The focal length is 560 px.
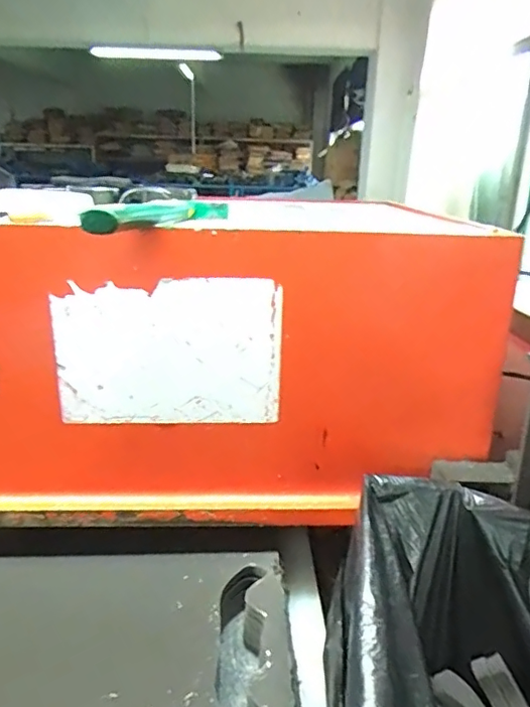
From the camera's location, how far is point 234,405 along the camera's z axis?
65.2cm

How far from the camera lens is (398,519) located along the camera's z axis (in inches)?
23.02

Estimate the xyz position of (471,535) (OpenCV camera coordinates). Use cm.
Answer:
(21.6, 19.0, 58.6)

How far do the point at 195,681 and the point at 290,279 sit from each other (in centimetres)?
41.4

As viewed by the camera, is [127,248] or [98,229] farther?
[127,248]

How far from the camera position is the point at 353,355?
0.662 m

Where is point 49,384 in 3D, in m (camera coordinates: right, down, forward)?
(-0.239, 0.034, 0.623)

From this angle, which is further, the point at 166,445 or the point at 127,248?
the point at 166,445

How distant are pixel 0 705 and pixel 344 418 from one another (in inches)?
17.49

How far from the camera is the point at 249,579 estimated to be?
0.673 meters

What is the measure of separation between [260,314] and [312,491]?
0.235 m

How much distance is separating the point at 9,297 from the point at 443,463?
52.8 cm

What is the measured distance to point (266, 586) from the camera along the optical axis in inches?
25.46

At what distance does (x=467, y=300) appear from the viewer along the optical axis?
0.635 m

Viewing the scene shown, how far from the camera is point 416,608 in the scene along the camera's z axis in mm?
598

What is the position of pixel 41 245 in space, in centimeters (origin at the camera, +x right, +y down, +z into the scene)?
(-23.0, -11.1, 57.6)

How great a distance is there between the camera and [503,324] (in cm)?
64.3

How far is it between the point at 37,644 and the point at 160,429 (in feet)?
0.810

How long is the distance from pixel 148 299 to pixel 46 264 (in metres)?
0.110

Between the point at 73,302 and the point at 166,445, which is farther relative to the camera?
the point at 166,445

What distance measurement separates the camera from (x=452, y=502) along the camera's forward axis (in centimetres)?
59.1
